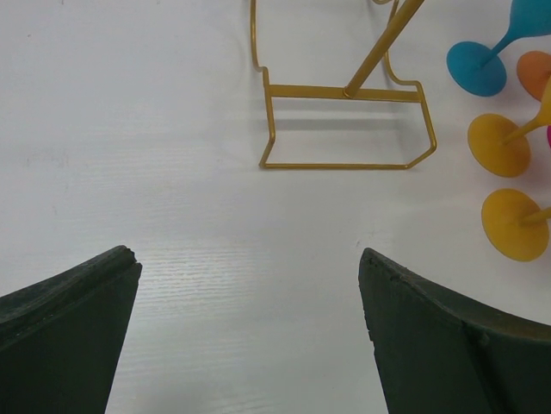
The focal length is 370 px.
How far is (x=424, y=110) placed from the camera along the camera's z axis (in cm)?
34.6

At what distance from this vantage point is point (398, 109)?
0.397 meters

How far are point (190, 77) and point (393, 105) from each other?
209 millimetres

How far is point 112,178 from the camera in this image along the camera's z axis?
312 mm

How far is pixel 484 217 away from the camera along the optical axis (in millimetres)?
377

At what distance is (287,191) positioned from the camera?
34.3cm

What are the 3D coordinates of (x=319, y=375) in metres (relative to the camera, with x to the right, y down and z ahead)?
(0.035, 0.136, 0.300)

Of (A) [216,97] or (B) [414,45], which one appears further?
(B) [414,45]

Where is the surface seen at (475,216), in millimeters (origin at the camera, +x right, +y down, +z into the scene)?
(198, 9, 377)

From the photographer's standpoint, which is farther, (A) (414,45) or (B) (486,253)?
(A) (414,45)

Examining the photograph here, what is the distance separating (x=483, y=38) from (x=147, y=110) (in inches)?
15.75

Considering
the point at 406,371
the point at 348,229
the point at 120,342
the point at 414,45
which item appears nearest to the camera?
the point at 406,371

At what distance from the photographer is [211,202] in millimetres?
324

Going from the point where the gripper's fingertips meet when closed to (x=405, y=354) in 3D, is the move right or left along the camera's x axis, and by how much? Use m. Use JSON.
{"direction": "right", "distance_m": 0.047}

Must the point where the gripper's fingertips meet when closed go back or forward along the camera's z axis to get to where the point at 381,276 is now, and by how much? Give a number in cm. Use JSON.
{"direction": "back", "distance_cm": 2.7}

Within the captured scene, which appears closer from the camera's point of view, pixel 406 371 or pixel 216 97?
pixel 406 371

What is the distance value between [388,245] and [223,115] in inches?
7.71

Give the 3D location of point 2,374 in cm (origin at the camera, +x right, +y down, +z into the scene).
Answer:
(-5.4, 3.3, 7.0)

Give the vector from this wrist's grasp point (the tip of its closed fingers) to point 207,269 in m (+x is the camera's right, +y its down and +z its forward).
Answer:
(-0.045, 0.033, 0.157)

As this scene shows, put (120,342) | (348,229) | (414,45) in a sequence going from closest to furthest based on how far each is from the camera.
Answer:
1. (120,342)
2. (348,229)
3. (414,45)

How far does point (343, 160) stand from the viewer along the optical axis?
0.364m

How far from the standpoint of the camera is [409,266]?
1.134 ft

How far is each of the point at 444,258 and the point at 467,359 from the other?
0.311m

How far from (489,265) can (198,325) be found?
0.911ft

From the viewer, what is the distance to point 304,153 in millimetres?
357

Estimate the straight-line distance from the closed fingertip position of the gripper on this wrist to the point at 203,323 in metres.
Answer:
0.169
